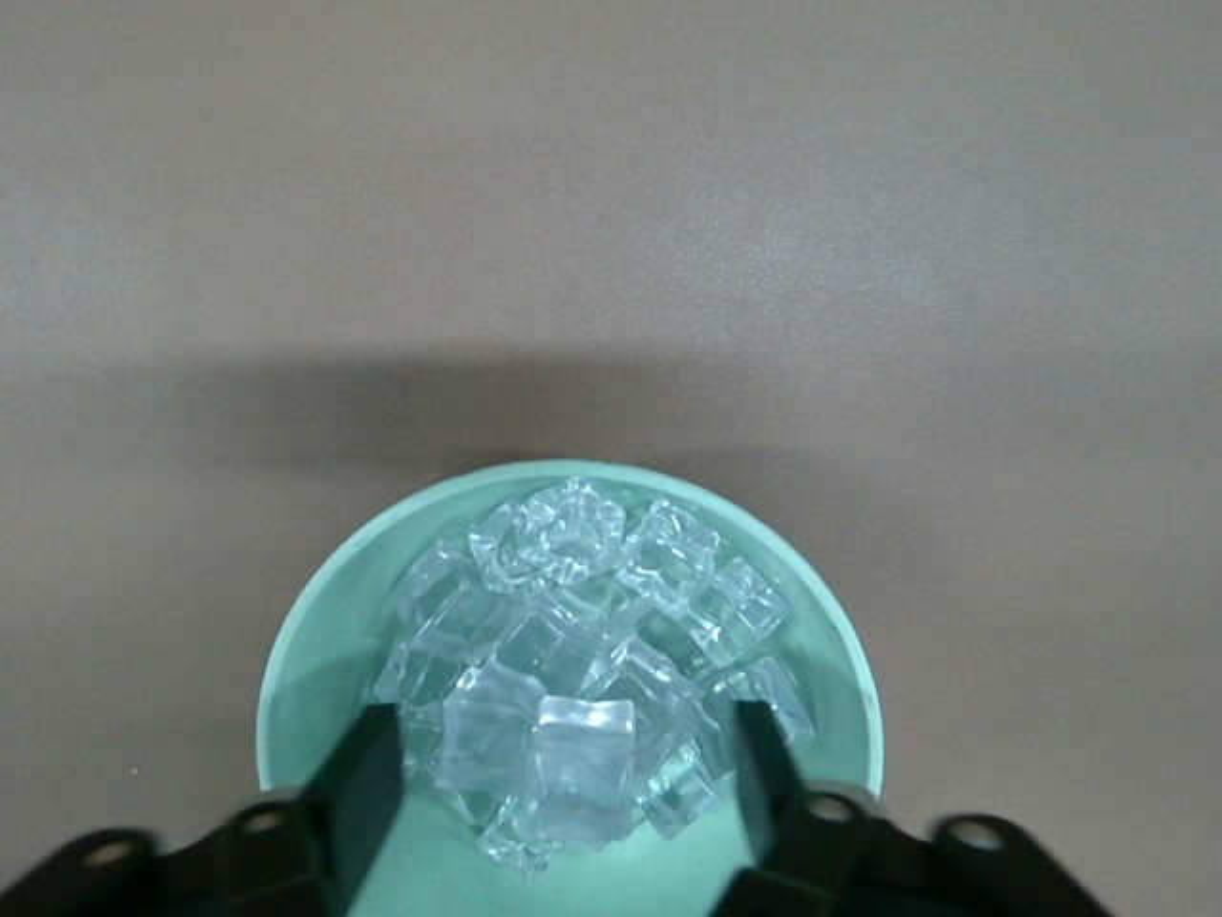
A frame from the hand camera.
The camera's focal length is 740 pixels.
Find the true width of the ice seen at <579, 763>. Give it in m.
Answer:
About 0.026 m.
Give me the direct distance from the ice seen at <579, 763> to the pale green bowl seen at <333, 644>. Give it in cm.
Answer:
About 6.6 cm.
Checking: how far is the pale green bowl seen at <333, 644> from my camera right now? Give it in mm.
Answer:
About 170 mm.
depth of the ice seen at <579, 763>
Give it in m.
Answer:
About 0.182 m.
